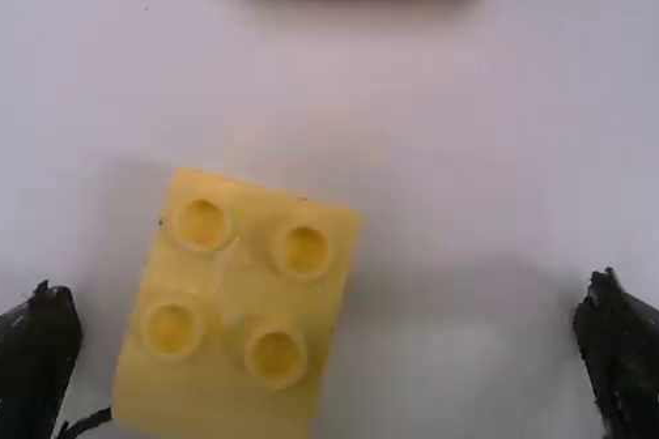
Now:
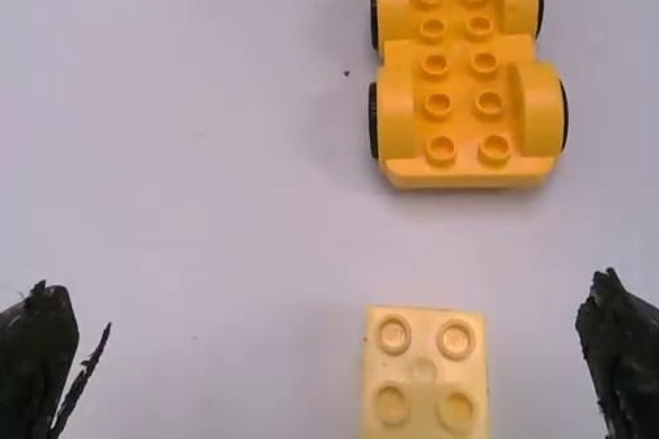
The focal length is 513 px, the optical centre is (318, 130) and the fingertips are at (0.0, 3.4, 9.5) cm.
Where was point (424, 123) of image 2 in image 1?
out of view
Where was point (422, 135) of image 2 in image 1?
out of view
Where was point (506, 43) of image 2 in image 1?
out of view
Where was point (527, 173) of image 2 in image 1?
out of view
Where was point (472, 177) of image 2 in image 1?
out of view
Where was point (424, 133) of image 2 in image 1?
out of view
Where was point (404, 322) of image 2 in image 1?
[222, 211]
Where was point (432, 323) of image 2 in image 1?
[265, 219]
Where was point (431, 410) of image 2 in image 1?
[236, 349]
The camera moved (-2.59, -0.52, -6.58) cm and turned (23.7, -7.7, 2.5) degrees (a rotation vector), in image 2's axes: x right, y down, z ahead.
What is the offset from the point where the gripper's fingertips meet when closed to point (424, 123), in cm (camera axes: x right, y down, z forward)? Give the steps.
Match in image 1: out of view, so can't triangulate
Depth ≈ 16.6 cm
Right of the camera = (x − centre x) × depth ÷ focal length = (424 − 318) × 16.6 ÷ 513 = 3.4 cm
Down from the camera = (y − centre y) × depth ÷ focal length = (123 − 130) × 16.6 ÷ 513 = -0.2 cm
From the fingertips = (right, down, depth) − fingertips = (3.4, -0.2, 16.6) − (0.0, 3.4, 9.5) = (3.4, -3.6, 7.1) cm
Would closing now pinch that exact spot? no
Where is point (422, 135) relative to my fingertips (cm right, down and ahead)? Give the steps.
Match in image 1: out of view, so can't triangulate
Depth ≈ 16.4 cm
Right of the camera = (x − centre x) × depth ÷ focal length = (422 − 318) × 16.4 ÷ 513 = 3.3 cm
Down from the camera = (y − centre y) × depth ÷ focal length = (135 − 130) × 16.4 ÷ 513 = 0.2 cm
From the fingertips = (right, down, depth) − fingertips = (3.3, 0.2, 16.4) − (0.0, 3.4, 9.5) = (3.3, -3.2, 6.9) cm
Would closing now pinch that exact spot? no
